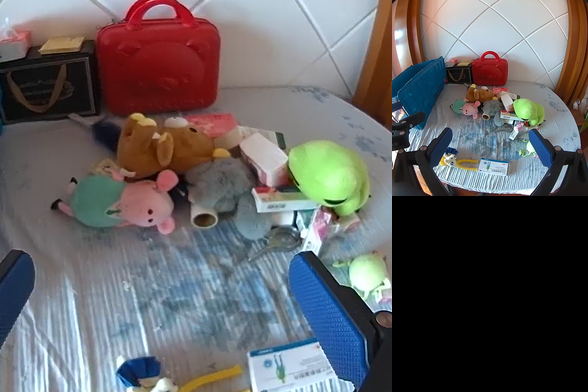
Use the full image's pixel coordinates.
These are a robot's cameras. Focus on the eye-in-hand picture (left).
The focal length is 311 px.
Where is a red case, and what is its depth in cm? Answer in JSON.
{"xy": [158, 70], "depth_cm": 69.9}
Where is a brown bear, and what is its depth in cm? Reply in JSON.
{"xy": [164, 146], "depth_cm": 48.6}
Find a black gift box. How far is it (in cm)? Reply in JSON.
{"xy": [49, 87], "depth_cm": 73.0}
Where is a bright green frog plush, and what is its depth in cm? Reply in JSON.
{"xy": [330, 175], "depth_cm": 42.6}
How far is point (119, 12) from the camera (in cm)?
75.5
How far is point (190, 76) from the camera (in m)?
0.722
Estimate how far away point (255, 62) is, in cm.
90.6
